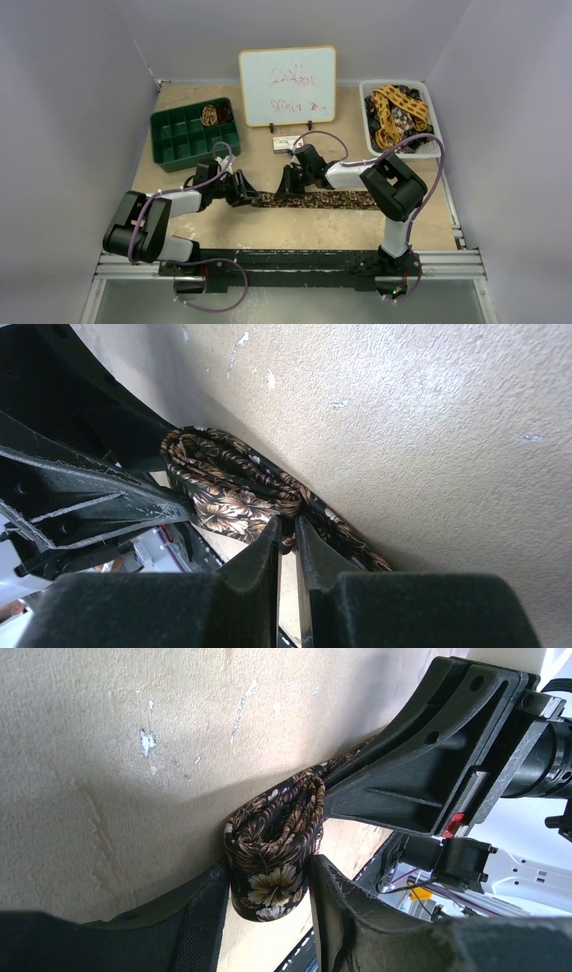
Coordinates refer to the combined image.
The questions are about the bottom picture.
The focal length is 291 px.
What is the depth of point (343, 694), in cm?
19.8
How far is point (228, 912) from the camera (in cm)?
17.3
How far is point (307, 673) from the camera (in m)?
0.158
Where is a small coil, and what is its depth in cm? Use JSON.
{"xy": [273, 845], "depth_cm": 13.2}
